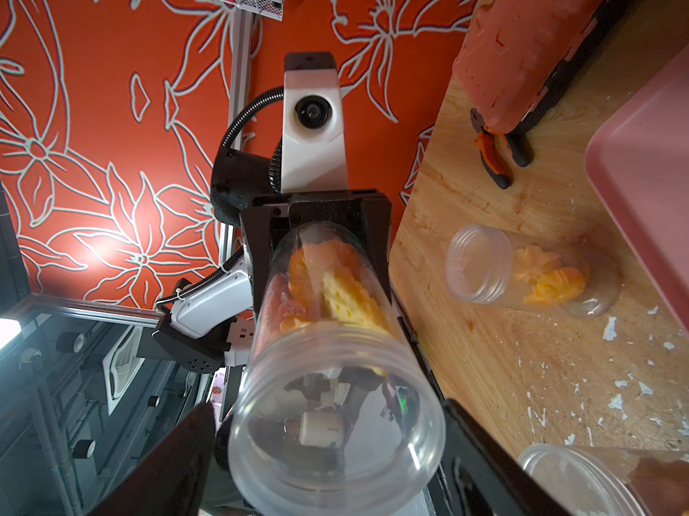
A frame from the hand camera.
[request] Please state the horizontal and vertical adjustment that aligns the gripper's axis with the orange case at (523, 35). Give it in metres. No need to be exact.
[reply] Move the gripper 0.21 metres right and 0.15 metres up.
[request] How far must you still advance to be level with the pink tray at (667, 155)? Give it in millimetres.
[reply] Looks like 171 millimetres.
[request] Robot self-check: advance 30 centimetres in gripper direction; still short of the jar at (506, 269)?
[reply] no
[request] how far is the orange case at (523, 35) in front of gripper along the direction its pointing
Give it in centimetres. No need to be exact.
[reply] Close to 33 centimetres.
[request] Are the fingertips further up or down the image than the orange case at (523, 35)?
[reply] The fingertips are further down in the image.
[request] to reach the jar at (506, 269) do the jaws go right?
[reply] yes
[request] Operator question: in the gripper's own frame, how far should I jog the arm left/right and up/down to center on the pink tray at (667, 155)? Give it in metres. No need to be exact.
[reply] The sideways and vertical offset from the gripper's axis to the pink tray at (667, 155) is 0.26 metres right and 0.05 metres up.
